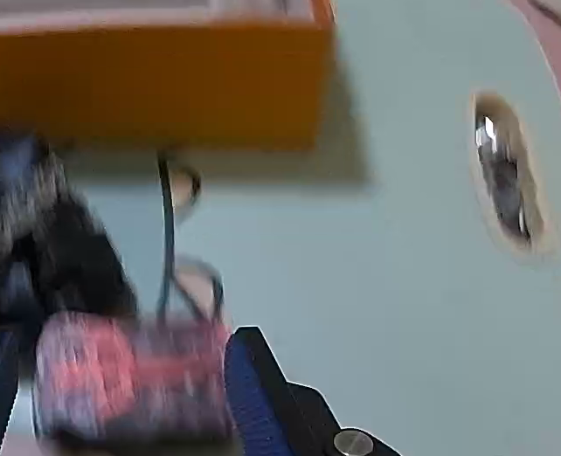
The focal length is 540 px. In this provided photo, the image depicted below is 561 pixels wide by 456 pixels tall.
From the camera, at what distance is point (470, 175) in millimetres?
235

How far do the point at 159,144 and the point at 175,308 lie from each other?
3.06 inches

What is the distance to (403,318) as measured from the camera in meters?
0.19

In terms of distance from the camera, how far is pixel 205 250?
0.20 meters

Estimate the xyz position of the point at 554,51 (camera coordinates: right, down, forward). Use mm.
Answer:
(381, -216, 622)

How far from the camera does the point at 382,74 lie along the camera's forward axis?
0.891 feet

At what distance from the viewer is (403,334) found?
0.610 ft

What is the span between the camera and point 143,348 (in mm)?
145

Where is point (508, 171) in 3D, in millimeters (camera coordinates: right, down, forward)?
(111, -25, 241)

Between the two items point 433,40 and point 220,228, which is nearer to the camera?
point 220,228

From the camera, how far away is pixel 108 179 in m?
0.21

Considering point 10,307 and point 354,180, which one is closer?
point 10,307

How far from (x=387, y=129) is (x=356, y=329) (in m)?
0.10

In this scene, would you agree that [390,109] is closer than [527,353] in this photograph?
No

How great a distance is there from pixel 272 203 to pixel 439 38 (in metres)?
0.17

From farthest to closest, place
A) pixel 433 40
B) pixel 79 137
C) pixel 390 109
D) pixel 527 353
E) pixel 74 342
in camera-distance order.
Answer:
pixel 433 40 > pixel 390 109 > pixel 79 137 > pixel 527 353 > pixel 74 342

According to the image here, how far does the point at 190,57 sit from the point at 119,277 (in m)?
0.08

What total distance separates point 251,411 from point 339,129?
16.7 cm

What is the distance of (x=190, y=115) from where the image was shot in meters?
0.21

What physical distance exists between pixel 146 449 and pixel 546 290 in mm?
165

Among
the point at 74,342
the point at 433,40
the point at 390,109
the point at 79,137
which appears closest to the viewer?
the point at 74,342

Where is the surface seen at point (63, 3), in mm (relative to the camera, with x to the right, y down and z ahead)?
(-121, -133, 275)

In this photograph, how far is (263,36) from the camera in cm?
17.9
